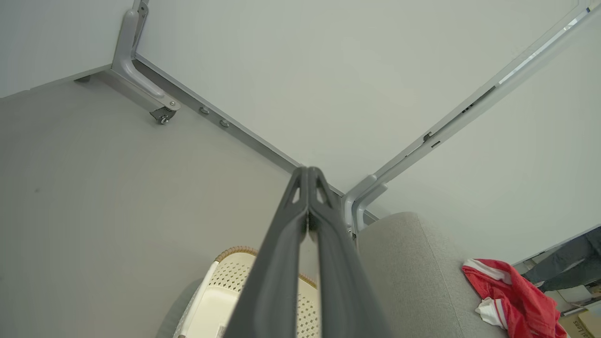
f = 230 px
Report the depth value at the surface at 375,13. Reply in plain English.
The surface at 375,13 lies at roughly 24.4 inches from the camera.

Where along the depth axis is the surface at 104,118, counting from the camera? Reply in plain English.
Measured from the camera, the surface at 104,118 is 23.7 inches away.

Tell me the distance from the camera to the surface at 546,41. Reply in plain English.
Judging by eye, the surface at 546,41 is 24.3 inches from the camera.

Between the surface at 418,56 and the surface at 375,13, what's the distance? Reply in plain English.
The 3D distance between the surface at 418,56 and the surface at 375,13 comes to 7.0 inches.

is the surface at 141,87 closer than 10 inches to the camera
no

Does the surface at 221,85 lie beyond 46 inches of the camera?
no

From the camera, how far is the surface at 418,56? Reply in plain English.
Along the camera's viewing axis, the surface at 418,56 is 26.4 inches out.

